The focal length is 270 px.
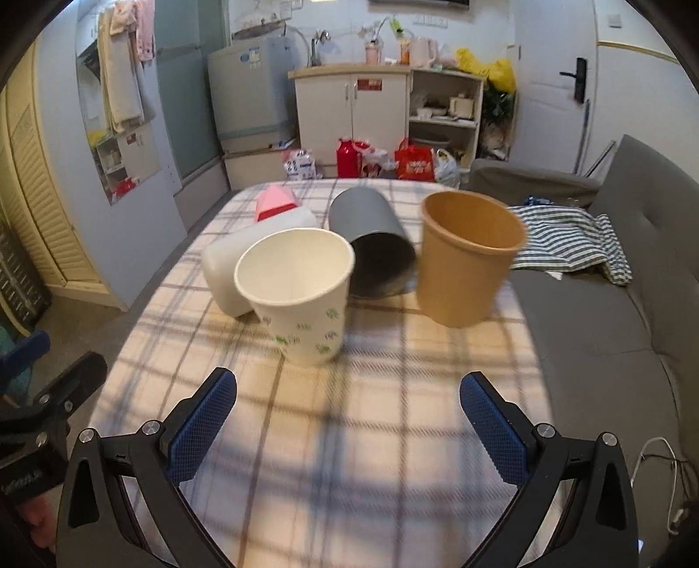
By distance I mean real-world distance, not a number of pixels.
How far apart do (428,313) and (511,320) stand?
8.3 centimetres

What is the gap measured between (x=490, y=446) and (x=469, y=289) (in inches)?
5.00

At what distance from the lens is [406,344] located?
8.14 inches

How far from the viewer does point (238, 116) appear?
1.36 metres

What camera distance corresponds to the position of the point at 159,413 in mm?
161

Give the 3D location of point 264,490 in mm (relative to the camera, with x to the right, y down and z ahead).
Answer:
(-54, 123, 130)

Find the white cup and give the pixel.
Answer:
(296, 297)

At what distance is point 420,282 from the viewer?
221mm

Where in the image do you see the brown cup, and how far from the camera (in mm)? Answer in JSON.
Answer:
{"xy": [470, 262], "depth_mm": 163}

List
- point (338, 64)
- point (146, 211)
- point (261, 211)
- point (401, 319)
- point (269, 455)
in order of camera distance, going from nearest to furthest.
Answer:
point (269, 455)
point (401, 319)
point (261, 211)
point (146, 211)
point (338, 64)

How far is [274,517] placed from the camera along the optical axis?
117 millimetres

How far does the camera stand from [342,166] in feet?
4.55

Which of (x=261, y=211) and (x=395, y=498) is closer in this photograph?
(x=395, y=498)

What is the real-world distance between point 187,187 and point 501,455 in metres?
1.75

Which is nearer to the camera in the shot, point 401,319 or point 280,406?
point 280,406

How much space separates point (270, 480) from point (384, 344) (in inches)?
5.17

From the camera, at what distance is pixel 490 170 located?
0.73 meters

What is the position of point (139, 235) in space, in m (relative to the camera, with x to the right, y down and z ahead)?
(-0.996, -0.274, 0.966)

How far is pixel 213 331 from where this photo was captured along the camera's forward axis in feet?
0.72
